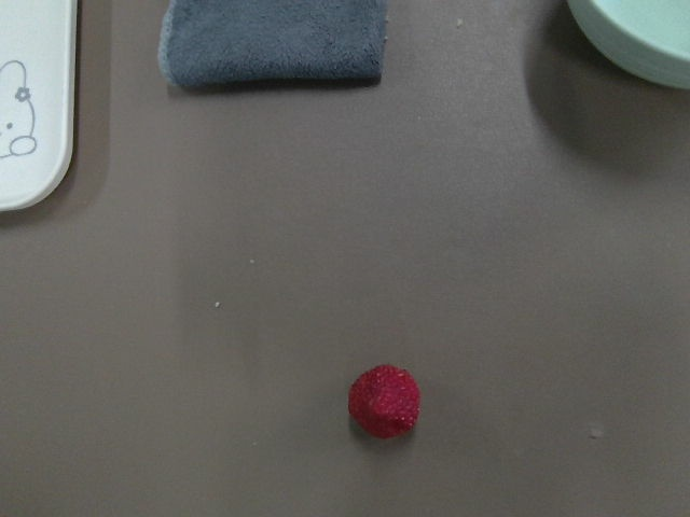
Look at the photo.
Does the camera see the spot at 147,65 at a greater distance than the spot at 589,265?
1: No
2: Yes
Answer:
2
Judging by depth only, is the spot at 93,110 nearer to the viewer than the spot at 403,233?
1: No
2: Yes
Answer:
1
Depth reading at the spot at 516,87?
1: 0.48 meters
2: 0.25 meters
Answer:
2
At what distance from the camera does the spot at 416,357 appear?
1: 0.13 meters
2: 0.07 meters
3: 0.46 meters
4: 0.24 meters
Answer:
4
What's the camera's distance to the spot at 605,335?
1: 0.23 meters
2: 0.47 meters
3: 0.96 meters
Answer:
1
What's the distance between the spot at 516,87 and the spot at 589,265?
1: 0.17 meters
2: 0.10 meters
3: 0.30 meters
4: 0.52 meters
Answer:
2
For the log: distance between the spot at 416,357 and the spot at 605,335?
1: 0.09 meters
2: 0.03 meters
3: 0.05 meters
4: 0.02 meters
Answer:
1
